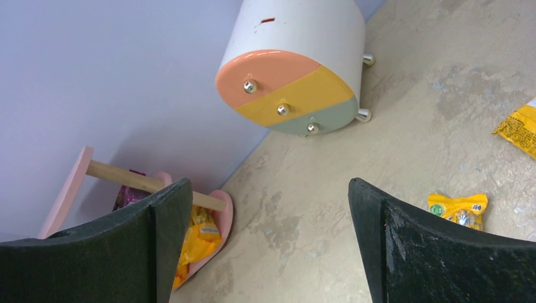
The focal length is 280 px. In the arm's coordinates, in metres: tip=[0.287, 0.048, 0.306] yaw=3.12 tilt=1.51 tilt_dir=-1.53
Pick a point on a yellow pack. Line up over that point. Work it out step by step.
Yellow pack: pixel (462, 209)
Going straight down, the gripper lands at: (462, 264)
Offset right in the picture ≈ 0.025 m
Offset up in the picture ≈ 0.056 m
Picture right, in the arm's axes = (cos(yaw), sin(yaw)) = (cos(3.12), sin(3.12)) = (-1.000, 0.022)
Picture up, in the arm's axes = (-sin(yaw), cos(yaw)) = (-0.022, -1.000)
Move = offset right × picture right + offset up × picture up = 0.025 × (-1.000, 0.022) + 0.056 × (-0.022, -1.000) = (-0.026, -0.055) m
Target = tip + move = (0.287, 0.048) + (-0.026, -0.055) = (0.261, -0.007) m
Distance to move = √((-0.026)² + (-0.055)²) = 0.061 m
Lined up before the move (within 0.02 m)? 0.061 ≥ 0.02, so no
